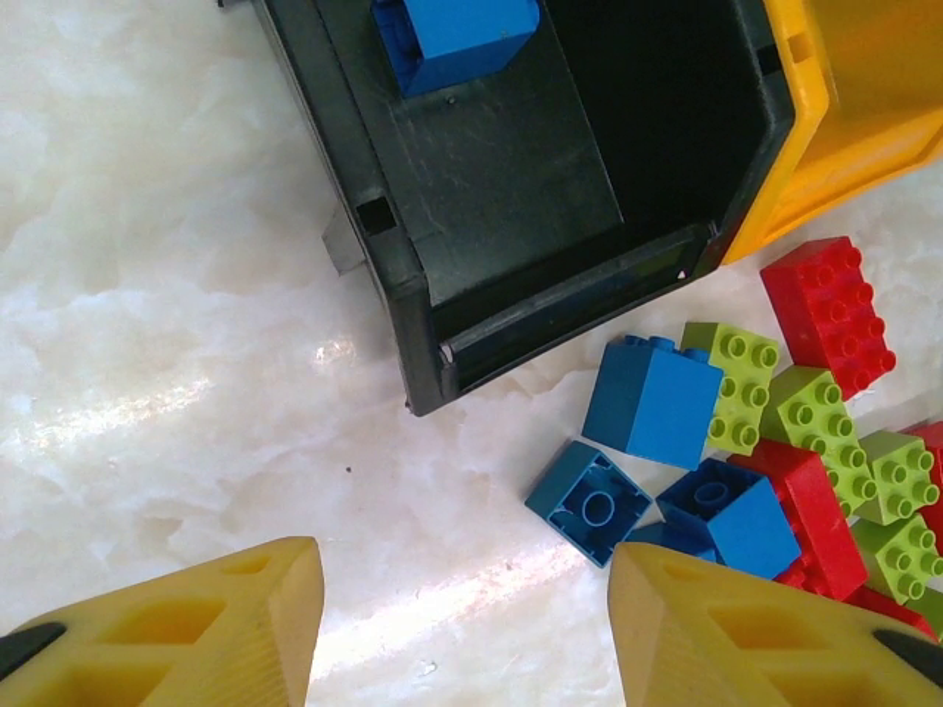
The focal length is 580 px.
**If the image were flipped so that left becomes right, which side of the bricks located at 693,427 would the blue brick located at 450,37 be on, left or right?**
right

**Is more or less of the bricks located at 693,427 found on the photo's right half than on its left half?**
more

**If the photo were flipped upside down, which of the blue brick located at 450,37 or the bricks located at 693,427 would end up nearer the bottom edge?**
the blue brick

